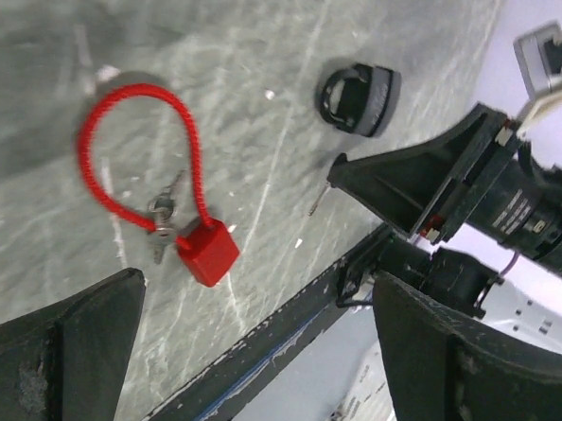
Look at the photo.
**Which direction, right or left, is a sideways-moving arm going if it passes over the little red lock at column 211, row 254 before the black padlock at column 361, row 114?**
Right.

**Were the little red lock at column 211, row 254 swapped with the black padlock at column 361, row 114, would the little red lock at column 211, row 254 move toward the right side of the frame?**
Yes.

